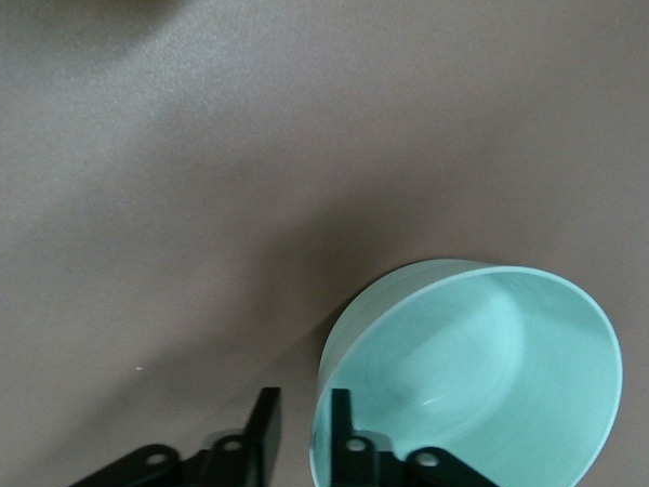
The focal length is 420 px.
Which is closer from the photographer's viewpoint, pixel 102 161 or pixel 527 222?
pixel 102 161

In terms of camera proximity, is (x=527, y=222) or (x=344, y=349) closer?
(x=344, y=349)

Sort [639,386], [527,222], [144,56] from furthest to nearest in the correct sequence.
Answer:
1. [639,386]
2. [527,222]
3. [144,56]

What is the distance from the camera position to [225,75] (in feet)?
0.464

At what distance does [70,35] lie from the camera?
131 millimetres

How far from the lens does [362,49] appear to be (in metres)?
0.147

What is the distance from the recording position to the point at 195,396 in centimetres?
17.4

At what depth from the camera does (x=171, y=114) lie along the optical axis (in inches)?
5.58

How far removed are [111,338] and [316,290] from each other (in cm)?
8.1

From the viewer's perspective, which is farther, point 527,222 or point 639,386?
point 639,386

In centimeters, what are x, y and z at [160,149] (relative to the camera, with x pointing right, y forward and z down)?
(-5.6, 14.5, -3.2)

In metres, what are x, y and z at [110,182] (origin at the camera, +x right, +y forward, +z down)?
(-0.073, 0.144, -0.021)

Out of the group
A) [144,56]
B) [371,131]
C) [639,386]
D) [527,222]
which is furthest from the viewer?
[639,386]

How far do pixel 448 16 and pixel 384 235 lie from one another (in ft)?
0.271

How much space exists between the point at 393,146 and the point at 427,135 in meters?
0.014

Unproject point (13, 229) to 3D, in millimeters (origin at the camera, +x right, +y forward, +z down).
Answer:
(-105, 143, -5)

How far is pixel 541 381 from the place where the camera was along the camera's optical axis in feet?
0.629

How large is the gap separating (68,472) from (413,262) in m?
0.169

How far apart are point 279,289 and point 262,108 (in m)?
0.069

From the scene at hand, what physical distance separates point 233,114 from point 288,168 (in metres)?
0.026

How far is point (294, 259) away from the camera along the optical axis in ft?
0.544

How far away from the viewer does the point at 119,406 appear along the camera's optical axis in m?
0.169

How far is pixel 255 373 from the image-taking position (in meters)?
0.177
